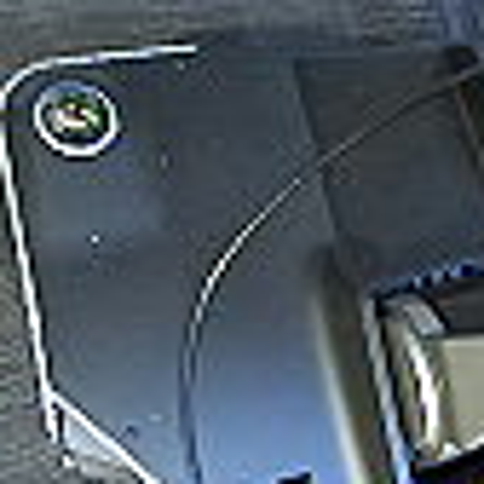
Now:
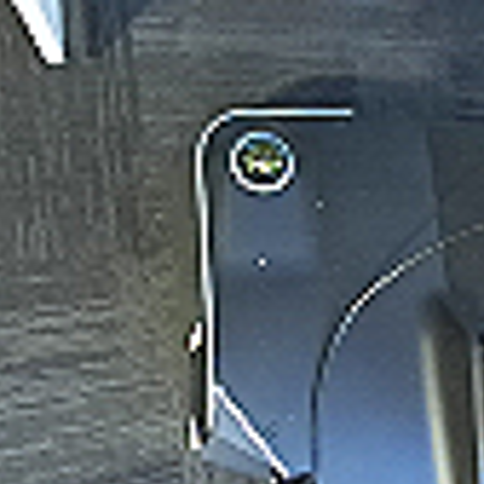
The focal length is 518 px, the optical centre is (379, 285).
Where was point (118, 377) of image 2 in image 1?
[16, 395]
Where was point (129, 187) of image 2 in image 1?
out of view
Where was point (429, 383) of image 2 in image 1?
[322, 351]
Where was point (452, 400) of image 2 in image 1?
[350, 367]
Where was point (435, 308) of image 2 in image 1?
[321, 264]
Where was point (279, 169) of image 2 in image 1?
[97, 125]
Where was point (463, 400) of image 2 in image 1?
[362, 365]
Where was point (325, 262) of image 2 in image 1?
[177, 228]
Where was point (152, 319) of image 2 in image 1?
hidden
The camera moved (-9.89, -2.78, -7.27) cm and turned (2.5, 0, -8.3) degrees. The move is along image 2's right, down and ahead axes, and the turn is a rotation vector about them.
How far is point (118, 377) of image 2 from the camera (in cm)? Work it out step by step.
Same point in image 1: (16, 395)
Lens distortion: small
Without the rotation = (16, 395) rotated by (-2.5, 0, 8.3) degrees = (-1, 365)
Parallax in x = -1 - 118 = -119 px
Pixels from centre = -1 - 379 = -380 px
Depth = (focal length * move right - pixels from centre * move ahead) / parallax = (518 * (-9.89) - (-380) * (-7.27)) / (-119) = (-5123.02 - 2762.6) / (-119) = -7885.62 / (-119) = 66.3 cm
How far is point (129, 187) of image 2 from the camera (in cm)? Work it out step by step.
Same point in image 1: out of view, so can't triangulate
Depth ~ 66.7 cm
